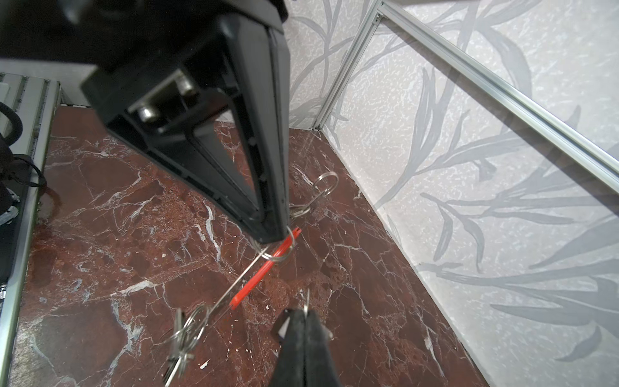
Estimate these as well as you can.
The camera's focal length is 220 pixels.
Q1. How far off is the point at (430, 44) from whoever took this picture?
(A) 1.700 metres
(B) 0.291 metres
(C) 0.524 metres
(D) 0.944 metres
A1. (C)

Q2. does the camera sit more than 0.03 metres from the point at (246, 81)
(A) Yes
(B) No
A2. (A)

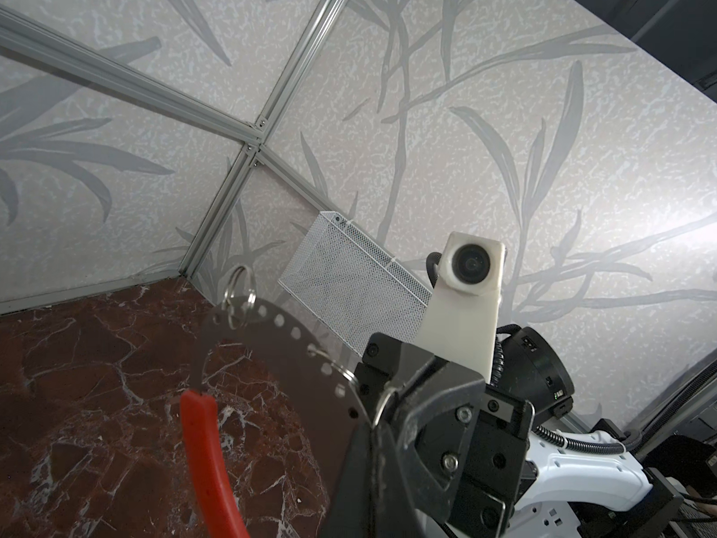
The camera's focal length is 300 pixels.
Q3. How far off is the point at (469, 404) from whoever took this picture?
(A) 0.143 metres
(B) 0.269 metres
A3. (A)

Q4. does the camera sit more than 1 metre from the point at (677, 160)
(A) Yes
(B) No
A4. (B)

